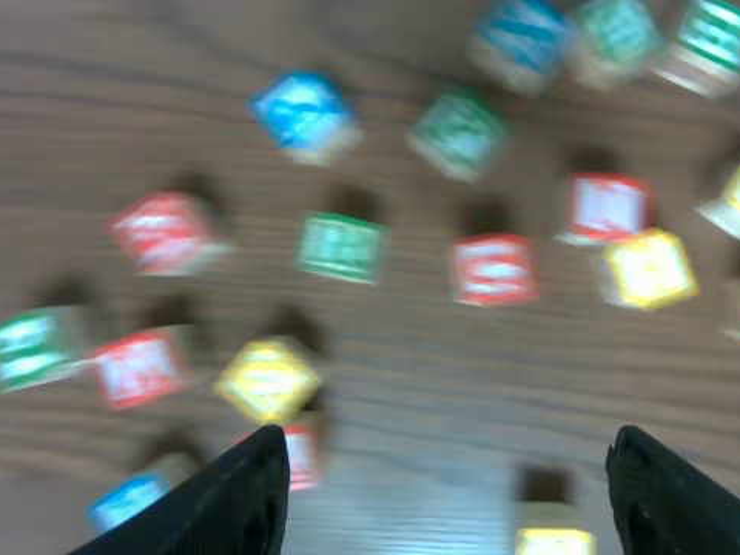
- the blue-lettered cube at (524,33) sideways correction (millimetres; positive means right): +39
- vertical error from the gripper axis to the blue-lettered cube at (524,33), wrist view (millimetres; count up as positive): +72
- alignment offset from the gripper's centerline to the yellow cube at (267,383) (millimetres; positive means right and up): (-82, -74)
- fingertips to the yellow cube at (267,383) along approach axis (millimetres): 116
